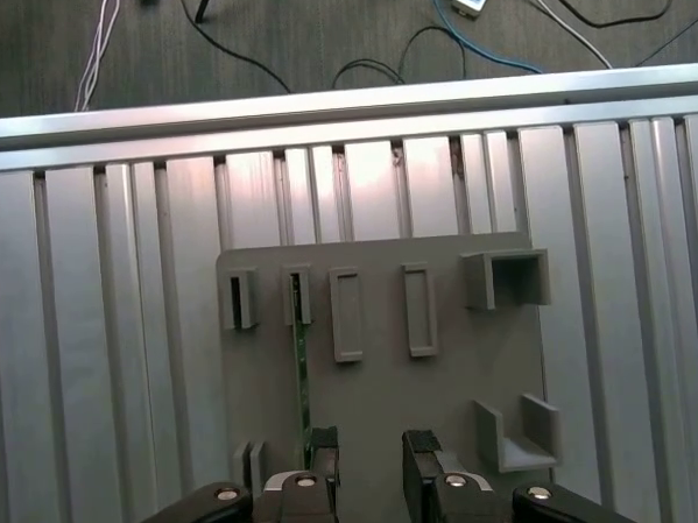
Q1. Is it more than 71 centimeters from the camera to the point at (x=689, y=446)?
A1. No.

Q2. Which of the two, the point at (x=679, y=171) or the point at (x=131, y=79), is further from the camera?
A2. The point at (x=131, y=79).

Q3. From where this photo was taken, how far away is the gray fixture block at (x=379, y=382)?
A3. 29.6 centimeters.

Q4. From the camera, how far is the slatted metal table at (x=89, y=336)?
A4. 29.7 centimeters.

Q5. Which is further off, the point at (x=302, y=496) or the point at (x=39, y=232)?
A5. The point at (x=39, y=232).

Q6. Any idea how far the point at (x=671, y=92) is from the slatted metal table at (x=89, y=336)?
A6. 43.1 centimeters.

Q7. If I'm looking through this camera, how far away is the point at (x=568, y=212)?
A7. 31.6 centimeters.

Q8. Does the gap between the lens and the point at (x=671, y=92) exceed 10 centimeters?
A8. Yes.

